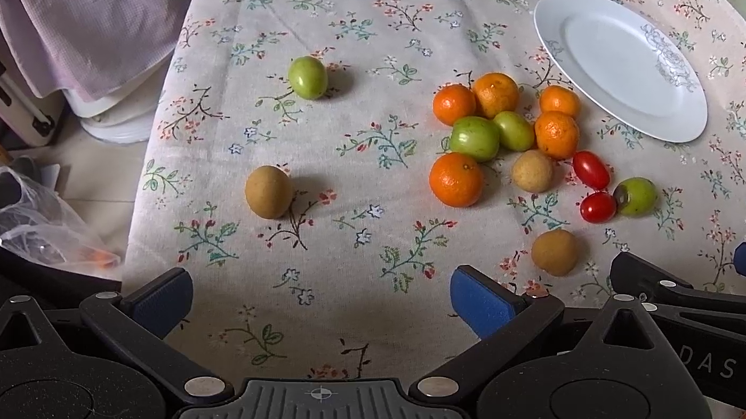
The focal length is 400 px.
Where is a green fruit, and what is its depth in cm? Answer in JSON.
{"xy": [308, 74], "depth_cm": 27.2}
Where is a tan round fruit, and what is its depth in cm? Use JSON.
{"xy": [266, 187], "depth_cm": 22.0}
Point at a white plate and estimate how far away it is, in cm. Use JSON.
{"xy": [610, 50], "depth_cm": 29.9}
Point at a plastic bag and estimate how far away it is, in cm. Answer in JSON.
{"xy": [23, 216], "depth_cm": 44.9}
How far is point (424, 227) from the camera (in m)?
0.23
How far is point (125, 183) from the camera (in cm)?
66.1
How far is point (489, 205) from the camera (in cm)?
22.9
